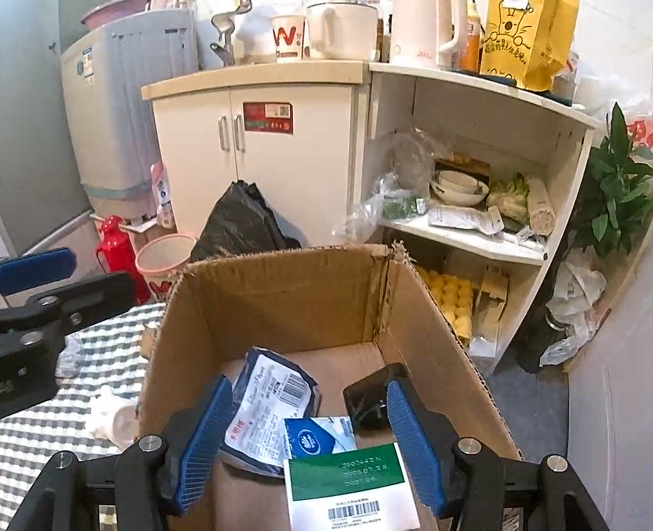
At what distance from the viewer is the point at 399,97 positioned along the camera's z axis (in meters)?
0.747

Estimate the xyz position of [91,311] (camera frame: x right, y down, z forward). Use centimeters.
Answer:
(-8.8, 1.5, 9.6)

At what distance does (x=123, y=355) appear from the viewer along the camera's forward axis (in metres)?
0.319

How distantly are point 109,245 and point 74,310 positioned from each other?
3.619 feet

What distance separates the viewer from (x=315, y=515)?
171 millimetres

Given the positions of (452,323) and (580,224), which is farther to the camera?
(452,323)

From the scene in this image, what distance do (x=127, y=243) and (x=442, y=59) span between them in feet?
3.674

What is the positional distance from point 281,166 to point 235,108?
7.85 inches

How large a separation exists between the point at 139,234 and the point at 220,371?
3.081 feet

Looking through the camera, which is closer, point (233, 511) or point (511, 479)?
point (511, 479)

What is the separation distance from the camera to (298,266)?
316mm

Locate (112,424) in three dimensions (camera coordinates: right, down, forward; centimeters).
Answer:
(-18.4, 13.3, 20.7)

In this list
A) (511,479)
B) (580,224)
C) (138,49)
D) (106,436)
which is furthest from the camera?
(138,49)

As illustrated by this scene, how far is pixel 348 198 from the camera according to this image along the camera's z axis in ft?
2.418

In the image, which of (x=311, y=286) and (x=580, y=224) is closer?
(x=311, y=286)

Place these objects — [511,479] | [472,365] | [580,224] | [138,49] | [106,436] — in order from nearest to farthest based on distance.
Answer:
[511,479], [472,365], [106,436], [580,224], [138,49]

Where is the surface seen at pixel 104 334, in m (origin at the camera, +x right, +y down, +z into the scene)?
(-0.291, 0.084, 0.343)

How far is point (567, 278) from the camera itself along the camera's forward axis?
29.02 inches

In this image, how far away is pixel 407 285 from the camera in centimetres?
30.5

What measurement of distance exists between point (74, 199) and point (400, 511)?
63.76 inches

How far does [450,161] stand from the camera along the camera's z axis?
840 millimetres

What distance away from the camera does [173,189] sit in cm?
100.1

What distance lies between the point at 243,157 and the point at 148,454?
83.3 cm
